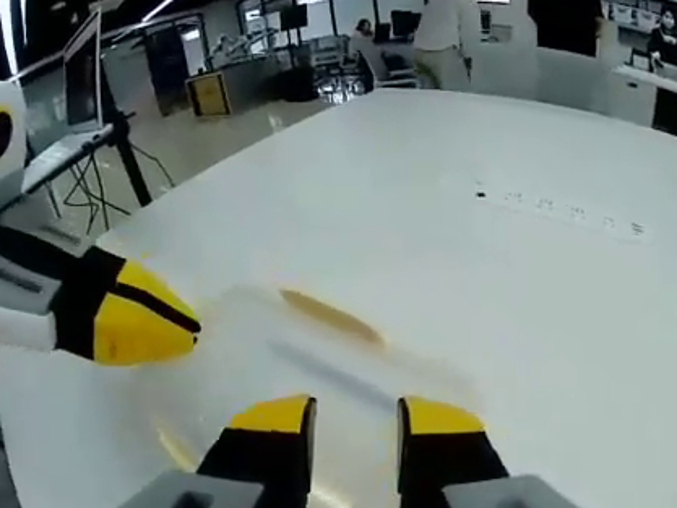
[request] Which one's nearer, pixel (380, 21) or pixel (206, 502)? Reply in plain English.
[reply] Pixel (206, 502) is in front.
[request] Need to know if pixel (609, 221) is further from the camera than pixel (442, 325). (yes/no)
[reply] Yes
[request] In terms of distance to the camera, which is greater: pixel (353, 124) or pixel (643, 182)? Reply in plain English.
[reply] Pixel (353, 124) is farther.
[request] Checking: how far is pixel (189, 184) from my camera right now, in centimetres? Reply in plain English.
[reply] I'd estimate 58.1 centimeters.
